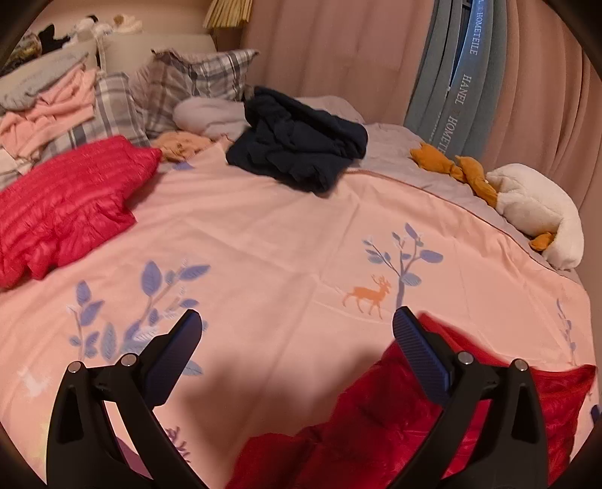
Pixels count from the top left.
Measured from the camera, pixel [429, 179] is 53.0 cm away.
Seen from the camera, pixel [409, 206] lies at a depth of 45.6 cm.
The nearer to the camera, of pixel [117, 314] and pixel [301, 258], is pixel [117, 314].
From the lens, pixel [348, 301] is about 27.9 cm away.
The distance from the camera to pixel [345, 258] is 34.1 cm.
